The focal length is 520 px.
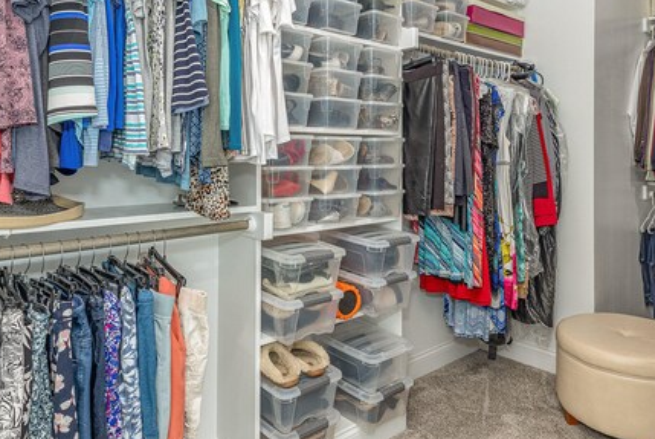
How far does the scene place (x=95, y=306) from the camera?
136 centimetres

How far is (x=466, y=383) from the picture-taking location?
266 cm

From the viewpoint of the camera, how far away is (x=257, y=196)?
68.2 inches

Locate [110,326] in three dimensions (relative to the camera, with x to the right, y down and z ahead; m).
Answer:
(-0.54, 0.27, 1.38)

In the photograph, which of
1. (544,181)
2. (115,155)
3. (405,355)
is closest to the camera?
(115,155)

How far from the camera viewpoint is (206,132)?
1451 mm

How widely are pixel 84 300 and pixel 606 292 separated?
8.21 ft

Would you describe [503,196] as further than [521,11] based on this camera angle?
No

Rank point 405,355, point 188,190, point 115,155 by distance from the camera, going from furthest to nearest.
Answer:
point 405,355 > point 188,190 > point 115,155

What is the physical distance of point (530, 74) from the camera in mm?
2679

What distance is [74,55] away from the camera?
1.20 meters

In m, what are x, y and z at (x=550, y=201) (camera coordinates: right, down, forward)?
(1.09, -0.09, 2.48)

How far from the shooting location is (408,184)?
2238 millimetres

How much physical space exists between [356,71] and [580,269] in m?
1.62

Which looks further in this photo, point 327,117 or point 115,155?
point 327,117

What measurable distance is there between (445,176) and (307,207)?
2.07 ft

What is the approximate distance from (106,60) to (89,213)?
0.48 metres

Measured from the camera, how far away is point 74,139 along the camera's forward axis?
4.18 ft

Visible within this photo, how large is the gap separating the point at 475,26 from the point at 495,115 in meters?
0.56

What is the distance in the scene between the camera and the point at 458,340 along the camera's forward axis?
296 cm

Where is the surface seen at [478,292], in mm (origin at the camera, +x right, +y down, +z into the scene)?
(706, 339, 2397)

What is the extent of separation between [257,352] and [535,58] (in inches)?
85.2

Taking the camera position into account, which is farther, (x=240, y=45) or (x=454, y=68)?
(x=454, y=68)
